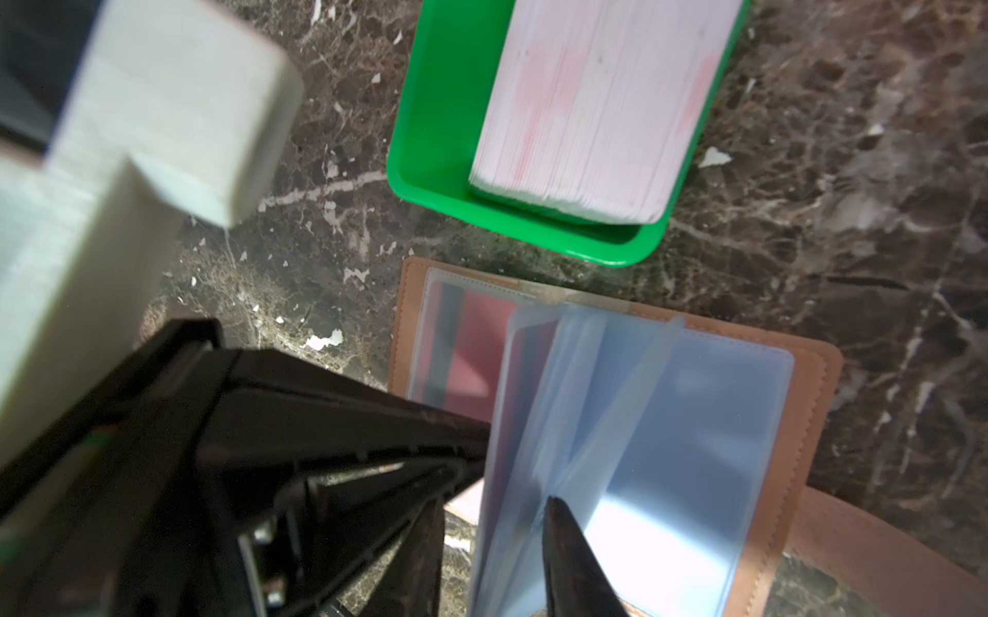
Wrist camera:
gap between jaw tips and the reddish card @ 464,363? Report lengths in millimetres. Answer in JSON.
Answer: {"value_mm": 74}
Left or right: where is the tan card holder @ 812,406 relative to the jaws? Answer in JSON.
Answer: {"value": "right"}
In the wrist-mounted camera's picture, how far above or below the tool's aim does the tan card holder @ 812,406 appear? Report lengths in millimetres. Answer in JSON. Positive means down.
Answer: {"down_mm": -17}
How much reach is still needed along the approach axis to get level with the tan card holder @ 812,406? Report lengths in millimetres. Answer in JSON.
Answer: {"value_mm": 22}
